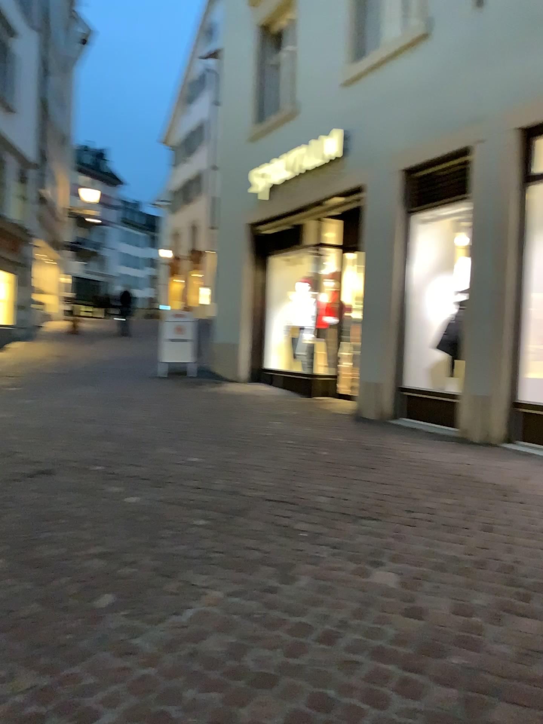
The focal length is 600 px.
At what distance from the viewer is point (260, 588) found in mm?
2607

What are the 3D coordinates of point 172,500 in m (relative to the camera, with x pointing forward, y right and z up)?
(3.75, -0.61, -0.91)

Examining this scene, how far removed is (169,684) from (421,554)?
1.37 metres

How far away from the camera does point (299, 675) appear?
2.01 meters

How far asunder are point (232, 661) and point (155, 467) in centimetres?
253

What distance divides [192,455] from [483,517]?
2347mm

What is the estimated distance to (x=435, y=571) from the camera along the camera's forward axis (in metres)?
2.68

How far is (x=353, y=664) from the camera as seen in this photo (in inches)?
80.7

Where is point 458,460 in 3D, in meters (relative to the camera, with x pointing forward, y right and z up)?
(4.48, 1.40, -0.80)

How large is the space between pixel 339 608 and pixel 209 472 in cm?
206

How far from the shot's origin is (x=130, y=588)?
2643 mm

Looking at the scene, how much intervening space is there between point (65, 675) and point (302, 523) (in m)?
1.54

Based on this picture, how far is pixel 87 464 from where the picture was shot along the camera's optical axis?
4.64 meters

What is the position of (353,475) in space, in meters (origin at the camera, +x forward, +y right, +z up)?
(4.14, 0.57, -0.83)

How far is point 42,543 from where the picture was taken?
10.4 feet

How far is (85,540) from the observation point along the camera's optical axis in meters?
3.19

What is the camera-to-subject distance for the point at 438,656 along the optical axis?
2.08 m
